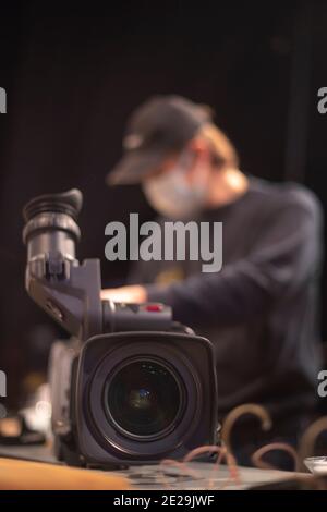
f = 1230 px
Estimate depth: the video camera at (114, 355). 1535 mm
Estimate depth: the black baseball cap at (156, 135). 1937 mm
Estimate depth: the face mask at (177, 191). 2052 mm
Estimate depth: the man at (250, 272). 1974 mm
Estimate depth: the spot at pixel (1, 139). 1890 mm
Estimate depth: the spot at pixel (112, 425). 1532 mm
